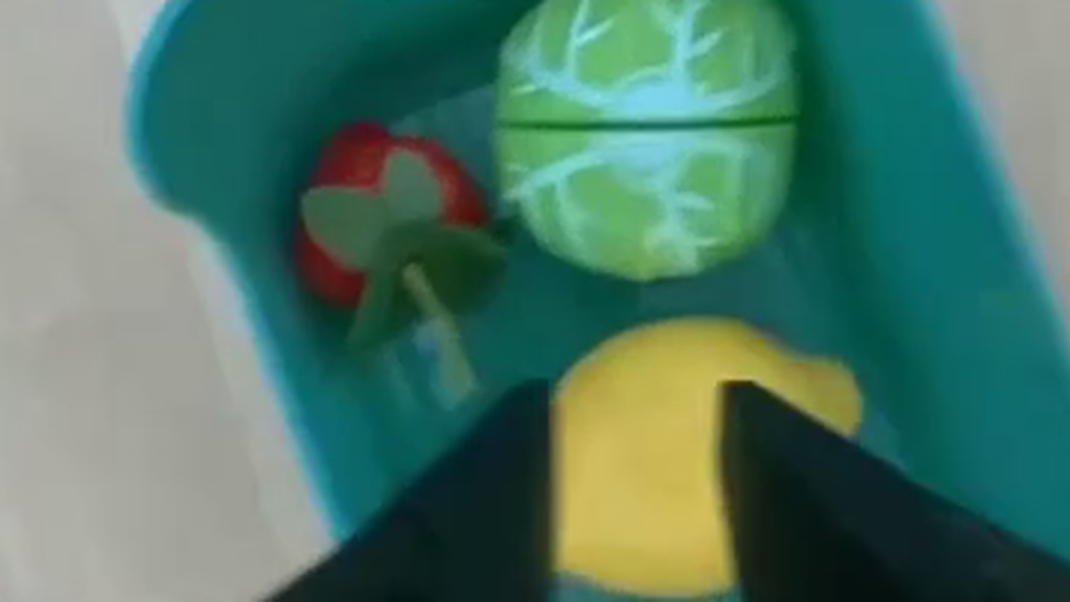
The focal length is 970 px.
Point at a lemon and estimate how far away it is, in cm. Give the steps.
Pixel: (636, 450)
Opposite edges: (707, 318), (707, 600)
Size in pixels = 600 - 318 = 282 px
True size ≈ 4.1 cm
Depth = focal length · true size / size in pixels = 970 · 4.1 / 282 = 14.1 cm
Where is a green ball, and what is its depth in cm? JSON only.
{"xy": [645, 118], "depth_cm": 14.3}
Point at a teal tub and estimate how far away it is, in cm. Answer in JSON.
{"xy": [954, 166], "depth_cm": 13.8}
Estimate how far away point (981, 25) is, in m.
0.18
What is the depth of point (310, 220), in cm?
15.3
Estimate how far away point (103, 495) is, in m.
0.18
